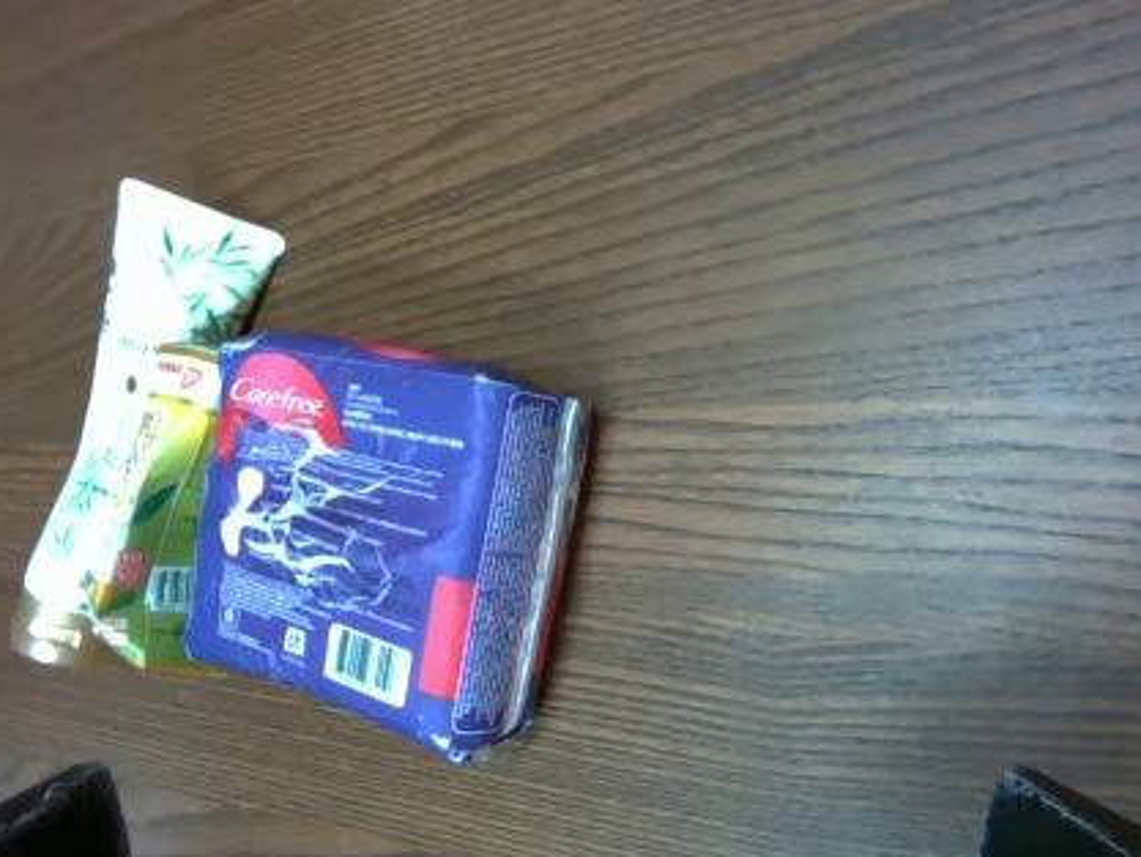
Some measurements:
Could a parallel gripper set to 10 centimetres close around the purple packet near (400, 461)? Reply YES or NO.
NO.
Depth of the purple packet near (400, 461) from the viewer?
Around 28.1 centimetres.
